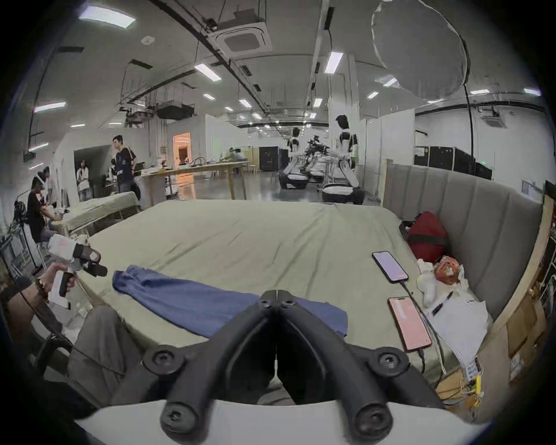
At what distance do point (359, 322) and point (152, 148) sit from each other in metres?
9.021

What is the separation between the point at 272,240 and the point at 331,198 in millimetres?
2113

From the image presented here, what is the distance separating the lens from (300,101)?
279.30 inches

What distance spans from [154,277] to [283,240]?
0.487 metres

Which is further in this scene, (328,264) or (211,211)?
(211,211)

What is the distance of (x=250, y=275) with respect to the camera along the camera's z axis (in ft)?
1.513

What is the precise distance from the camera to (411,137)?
1747mm

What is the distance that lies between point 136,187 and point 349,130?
12.152ft

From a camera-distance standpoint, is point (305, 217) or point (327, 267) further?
point (305, 217)

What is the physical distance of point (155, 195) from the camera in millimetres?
2426

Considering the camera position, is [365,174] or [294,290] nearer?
[294,290]

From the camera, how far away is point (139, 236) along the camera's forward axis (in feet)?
2.192

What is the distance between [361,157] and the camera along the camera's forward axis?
3.743 metres

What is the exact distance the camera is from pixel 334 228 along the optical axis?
756 millimetres

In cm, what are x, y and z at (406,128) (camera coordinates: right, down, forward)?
(204.2, -149.9, 179.0)

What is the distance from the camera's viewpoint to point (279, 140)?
777.3 cm

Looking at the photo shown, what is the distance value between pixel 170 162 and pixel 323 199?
763.9cm

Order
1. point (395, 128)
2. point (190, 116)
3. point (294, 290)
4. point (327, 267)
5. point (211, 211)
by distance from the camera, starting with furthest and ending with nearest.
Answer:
point (190, 116), point (395, 128), point (211, 211), point (327, 267), point (294, 290)

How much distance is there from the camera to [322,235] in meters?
0.698

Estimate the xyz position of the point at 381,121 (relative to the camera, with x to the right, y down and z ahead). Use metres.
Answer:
(2.074, -2.033, 2.470)

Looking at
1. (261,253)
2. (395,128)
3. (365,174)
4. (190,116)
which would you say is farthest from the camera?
(190,116)

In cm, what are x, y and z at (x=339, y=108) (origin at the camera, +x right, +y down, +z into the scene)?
(218.5, -407.3, 467.0)

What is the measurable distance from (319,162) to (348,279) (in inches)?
183.20
